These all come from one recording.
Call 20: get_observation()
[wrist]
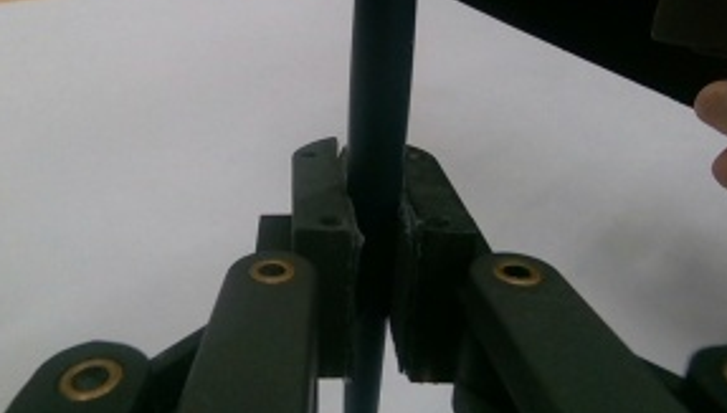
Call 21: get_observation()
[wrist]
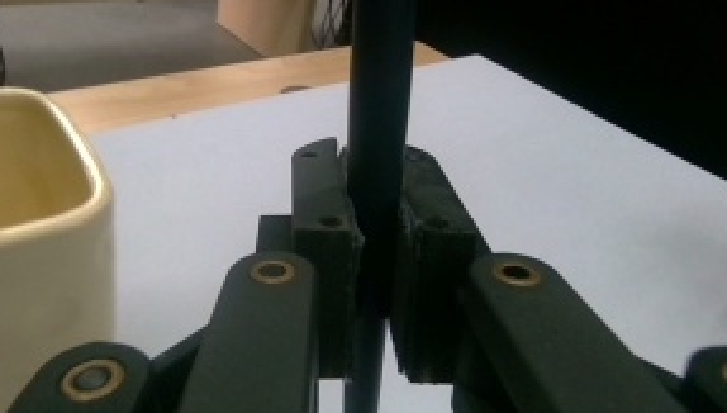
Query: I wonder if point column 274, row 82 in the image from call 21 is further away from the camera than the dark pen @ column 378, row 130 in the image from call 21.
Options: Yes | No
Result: Yes
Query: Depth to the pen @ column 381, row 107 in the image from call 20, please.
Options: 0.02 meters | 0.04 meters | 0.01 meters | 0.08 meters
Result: 0.08 meters
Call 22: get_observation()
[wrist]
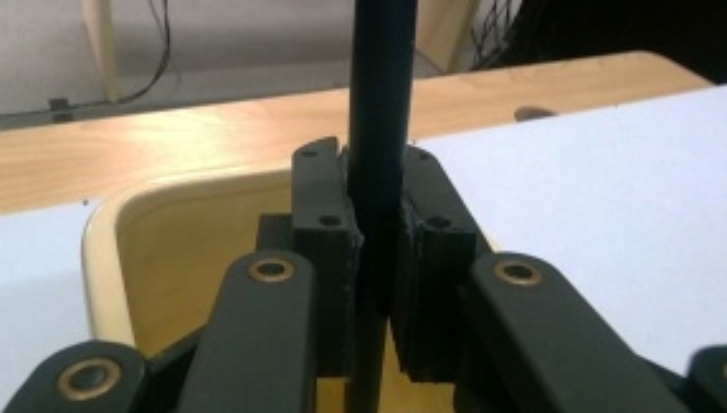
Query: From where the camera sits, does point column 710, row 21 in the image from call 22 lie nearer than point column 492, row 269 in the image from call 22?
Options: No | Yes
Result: No
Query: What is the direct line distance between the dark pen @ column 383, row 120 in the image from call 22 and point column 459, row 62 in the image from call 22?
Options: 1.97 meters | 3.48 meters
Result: 1.97 meters
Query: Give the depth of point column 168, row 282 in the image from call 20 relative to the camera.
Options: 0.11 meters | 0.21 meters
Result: 0.21 meters
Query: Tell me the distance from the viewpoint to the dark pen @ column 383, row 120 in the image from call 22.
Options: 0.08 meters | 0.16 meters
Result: 0.08 meters
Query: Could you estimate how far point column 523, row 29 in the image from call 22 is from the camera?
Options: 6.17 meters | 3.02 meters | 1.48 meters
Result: 1.48 meters
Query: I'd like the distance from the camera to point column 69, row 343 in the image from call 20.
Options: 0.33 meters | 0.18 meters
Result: 0.18 meters
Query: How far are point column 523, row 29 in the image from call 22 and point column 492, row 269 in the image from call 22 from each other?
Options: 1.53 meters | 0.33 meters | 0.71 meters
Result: 1.53 meters
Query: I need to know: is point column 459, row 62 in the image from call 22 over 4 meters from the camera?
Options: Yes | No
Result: No
